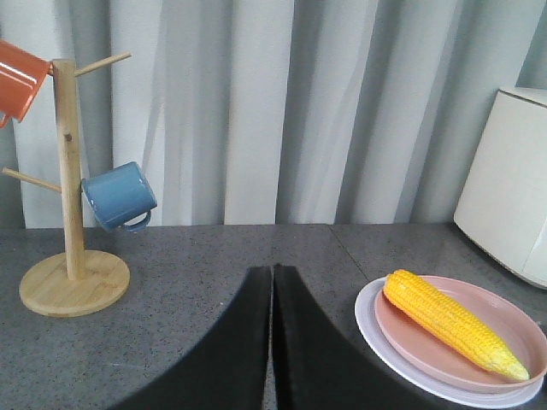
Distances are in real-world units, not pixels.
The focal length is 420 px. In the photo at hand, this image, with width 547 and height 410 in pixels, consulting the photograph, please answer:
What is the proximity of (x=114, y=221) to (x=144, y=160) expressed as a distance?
171mm

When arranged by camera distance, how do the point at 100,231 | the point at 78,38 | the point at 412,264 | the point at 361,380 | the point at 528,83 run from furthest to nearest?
the point at 528,83, the point at 412,264, the point at 100,231, the point at 78,38, the point at 361,380

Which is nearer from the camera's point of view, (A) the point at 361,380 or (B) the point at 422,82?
(A) the point at 361,380

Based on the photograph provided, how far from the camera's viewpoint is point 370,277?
67.1 cm

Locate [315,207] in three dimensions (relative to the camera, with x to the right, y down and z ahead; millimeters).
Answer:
(85, 25, 794)

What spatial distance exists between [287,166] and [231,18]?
263 mm

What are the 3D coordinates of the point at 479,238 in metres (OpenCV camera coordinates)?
(0.397, 0.083, 0.807)

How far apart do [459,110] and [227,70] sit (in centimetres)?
44.6

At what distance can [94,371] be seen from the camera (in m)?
0.445

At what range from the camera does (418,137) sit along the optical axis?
31.31 inches

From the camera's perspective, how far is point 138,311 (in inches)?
20.93

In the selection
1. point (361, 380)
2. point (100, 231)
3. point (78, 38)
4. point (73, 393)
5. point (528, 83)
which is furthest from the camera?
point (528, 83)

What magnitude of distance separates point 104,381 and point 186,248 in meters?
0.260

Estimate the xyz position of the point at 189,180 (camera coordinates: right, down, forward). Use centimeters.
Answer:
(-13.6, -2.4, 70.1)

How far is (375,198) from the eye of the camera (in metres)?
0.828

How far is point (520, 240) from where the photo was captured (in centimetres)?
70.8

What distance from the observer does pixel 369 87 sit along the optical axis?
2.412ft

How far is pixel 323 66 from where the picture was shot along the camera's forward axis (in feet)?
2.214

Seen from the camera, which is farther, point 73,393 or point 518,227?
point 518,227

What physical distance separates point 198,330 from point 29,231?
329 mm

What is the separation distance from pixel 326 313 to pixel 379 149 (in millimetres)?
347

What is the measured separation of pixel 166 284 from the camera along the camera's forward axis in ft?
1.922
